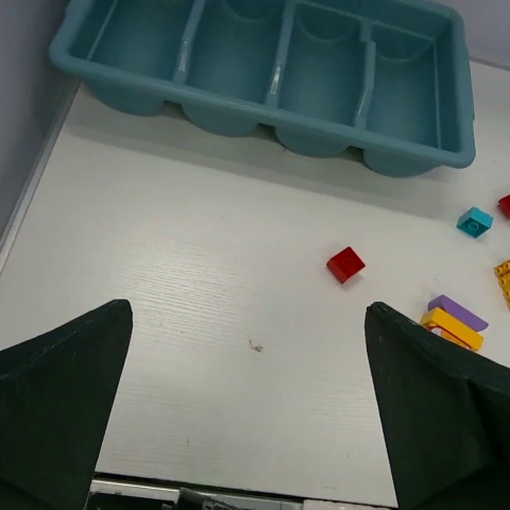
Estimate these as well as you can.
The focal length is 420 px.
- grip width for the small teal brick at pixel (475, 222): 3.7 cm.
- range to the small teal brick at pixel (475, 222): 54.3 cm.
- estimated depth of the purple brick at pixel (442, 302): 48.2 cm.
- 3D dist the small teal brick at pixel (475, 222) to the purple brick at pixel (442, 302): 13.6 cm.
